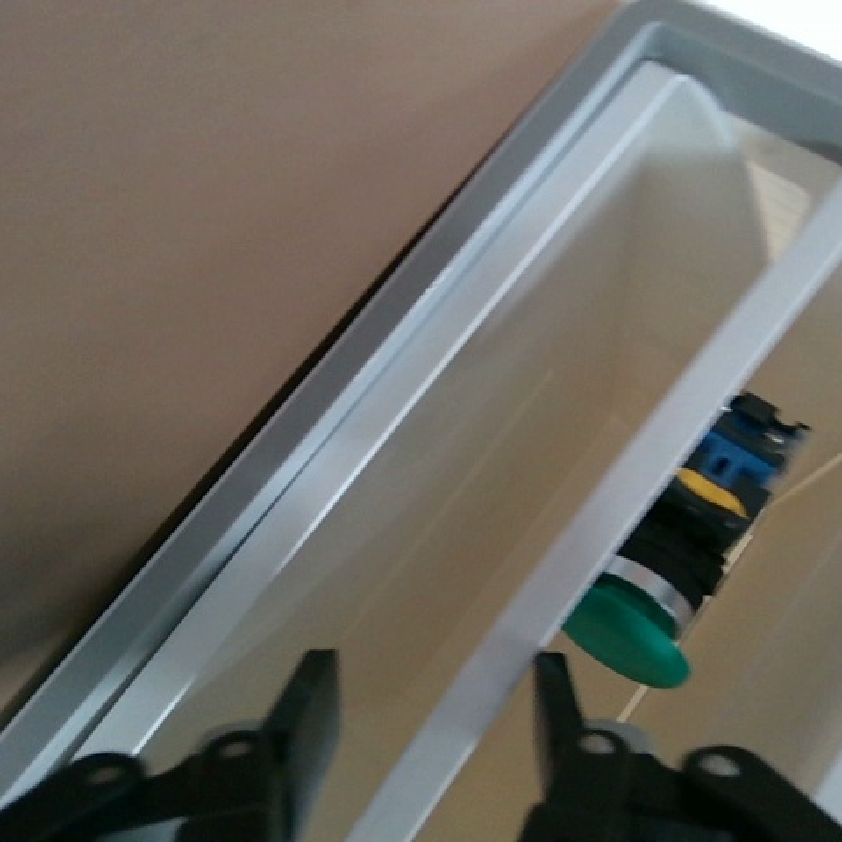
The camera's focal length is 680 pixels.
the green-capped button seen at [630, 635] L/R: Right
